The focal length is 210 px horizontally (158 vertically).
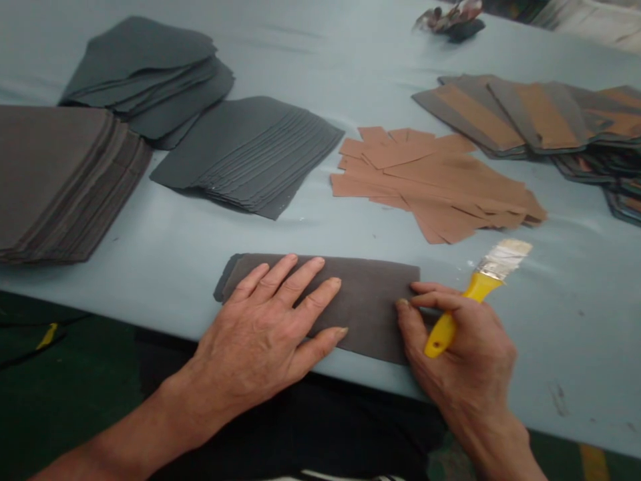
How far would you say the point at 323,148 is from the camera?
316 millimetres

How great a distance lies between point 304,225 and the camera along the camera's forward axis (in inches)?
10.28

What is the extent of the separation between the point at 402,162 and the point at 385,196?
96 millimetres

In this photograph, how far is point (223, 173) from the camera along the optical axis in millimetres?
238

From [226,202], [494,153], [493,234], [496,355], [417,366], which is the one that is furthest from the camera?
[494,153]

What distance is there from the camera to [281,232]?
250mm

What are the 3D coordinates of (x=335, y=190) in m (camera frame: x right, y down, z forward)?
(0.019, -0.091, 0.296)

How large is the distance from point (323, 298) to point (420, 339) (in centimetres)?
10.0

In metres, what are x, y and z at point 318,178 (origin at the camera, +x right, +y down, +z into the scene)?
(-0.004, -0.113, 0.298)

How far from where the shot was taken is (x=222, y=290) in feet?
0.68

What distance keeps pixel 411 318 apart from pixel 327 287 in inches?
3.48

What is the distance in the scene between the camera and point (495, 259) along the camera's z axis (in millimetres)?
222

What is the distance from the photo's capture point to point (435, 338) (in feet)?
0.66

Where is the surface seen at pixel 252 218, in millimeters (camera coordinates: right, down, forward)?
(-82, -34, 246)

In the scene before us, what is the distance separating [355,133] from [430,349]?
0.39m

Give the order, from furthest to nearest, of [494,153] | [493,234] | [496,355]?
[494,153] > [493,234] > [496,355]

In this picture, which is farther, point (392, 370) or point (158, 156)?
point (158, 156)

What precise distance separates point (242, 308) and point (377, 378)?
0.16 m

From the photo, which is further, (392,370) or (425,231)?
(425,231)

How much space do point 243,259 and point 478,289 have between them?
0.23m

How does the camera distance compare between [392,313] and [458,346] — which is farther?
[392,313]

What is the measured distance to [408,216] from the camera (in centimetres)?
30.7

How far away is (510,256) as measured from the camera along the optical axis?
8.67 inches
